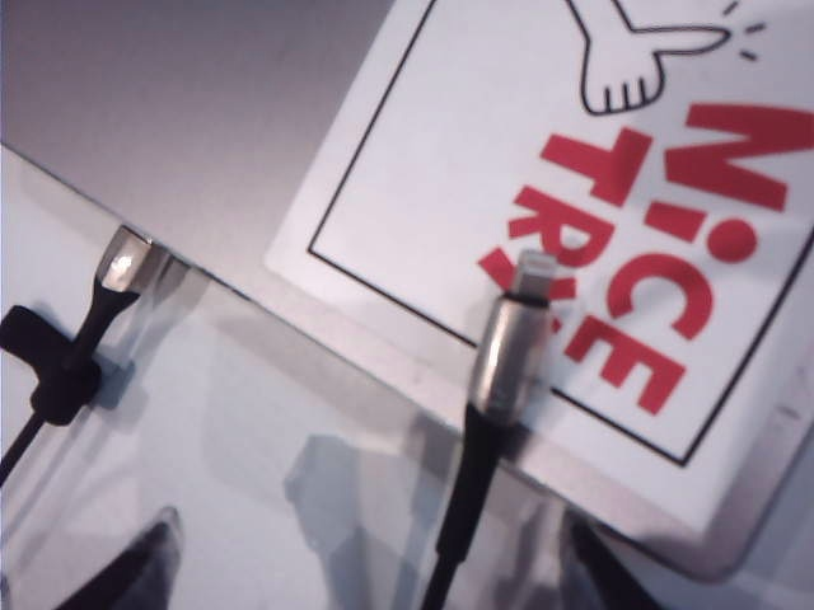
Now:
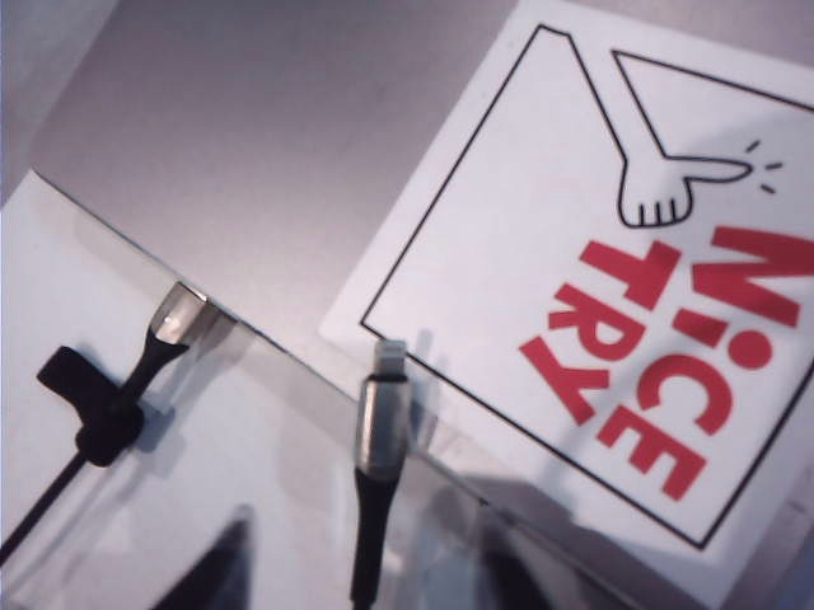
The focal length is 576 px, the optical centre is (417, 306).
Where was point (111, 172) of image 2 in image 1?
[42, 113]
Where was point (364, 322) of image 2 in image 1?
[311, 249]
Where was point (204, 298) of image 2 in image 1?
[149, 240]
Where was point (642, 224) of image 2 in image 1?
[609, 110]
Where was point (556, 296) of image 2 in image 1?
[516, 201]
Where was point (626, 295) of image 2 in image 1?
[592, 192]
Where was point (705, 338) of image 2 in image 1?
[681, 233]
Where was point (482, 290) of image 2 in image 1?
[436, 202]
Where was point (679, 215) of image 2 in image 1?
[649, 96]
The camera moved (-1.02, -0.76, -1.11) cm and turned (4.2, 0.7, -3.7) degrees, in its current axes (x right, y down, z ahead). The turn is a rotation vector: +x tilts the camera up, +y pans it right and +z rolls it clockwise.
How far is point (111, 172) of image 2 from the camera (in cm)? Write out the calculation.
Match in image 1: (42, 113)
Lens distortion: small
With the camera's turn undone = (42, 113) rotated by (-4.2, -0.7, 3.7) degrees = (52, 134)
Parallax in x = 52 - 111 = -59 px
Pixels from centre = 52 - 417 = -365 px
Depth = (focal length * move right - pixels from centre * move ahead) / parallax = (576 * (-1.02) - (-365) * (-1.11)) / (-59) = (-587.52 - 405.15) / (-59) = -992.67 / (-59) = 16.8 cm
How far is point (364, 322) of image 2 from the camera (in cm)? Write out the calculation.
Match in image 1: (311, 249)
Lens distortion: small
With the camera's turn undone = (311, 249) rotated by (-4.2, -0.7, 3.7) degrees = (307, 284)
Parallax in x = 307 - 364 = -57 px
Pixels from centre = 307 - 417 = -110 px
Depth = (focal length * move right - pixels from centre * move ahead) / parallax = (576 * (-1.02) - (-110) * (-1.11)) / (-57) = (-587.52 - 122.1) / (-57) = -709.62 / (-57) = 12.4 cm
